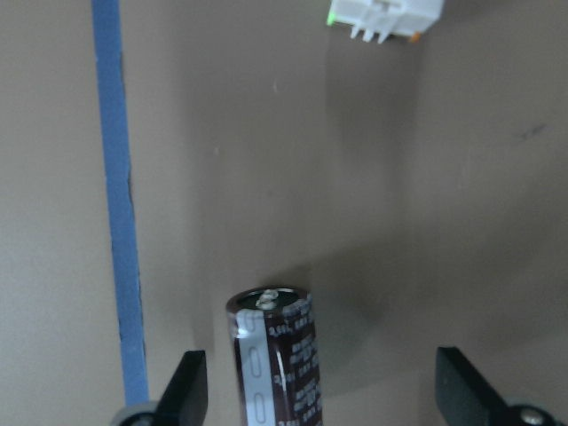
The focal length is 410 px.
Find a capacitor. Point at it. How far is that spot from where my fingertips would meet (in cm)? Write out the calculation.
Where the fingertips would meet: pixel (318, 361), depth ≈ 16.0 cm
Capacitor: pixel (271, 319), depth ≈ 13.0 cm
Forward = object depth − fingertip depth = 13.0 − 16.0 = -3.0 cm
Right of the fingertips ≈ -1.7 cm
Down from the fingertips ≈ -2.5 cm
Total distance = √(forward² + right² + down²) = √((-3.0)² + (-1.7)² + (-2.5)²) = 4.3 cm
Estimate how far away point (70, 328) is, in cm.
16.4
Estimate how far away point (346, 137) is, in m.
0.151
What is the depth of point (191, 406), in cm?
12.5
